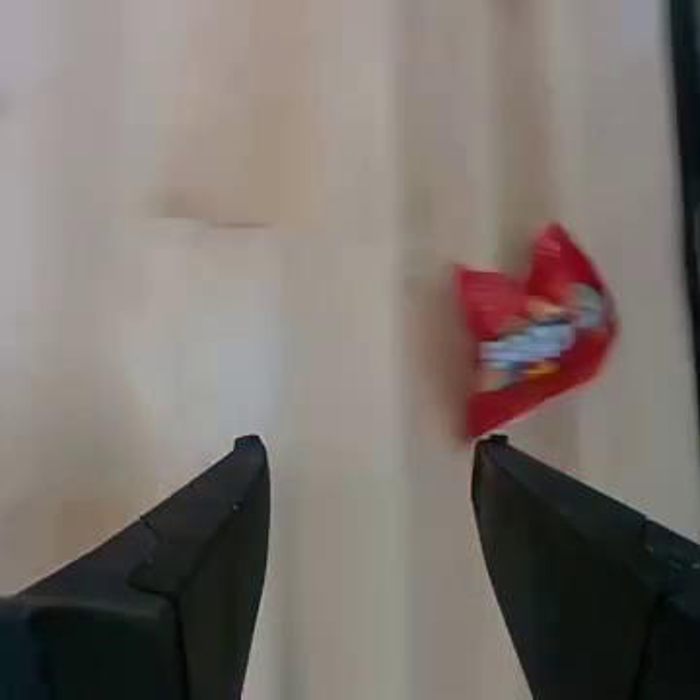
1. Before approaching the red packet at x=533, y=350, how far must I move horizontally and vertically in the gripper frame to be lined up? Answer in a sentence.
To center the red packet at x=533, y=350 on the tool axis, the gripper moves 7.0 centimetres right and 2.3 centimetres down.
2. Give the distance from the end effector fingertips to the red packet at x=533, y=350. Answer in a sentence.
Measured at the fingertips, my distance to the red packet at x=533, y=350 is 14.4 centimetres.
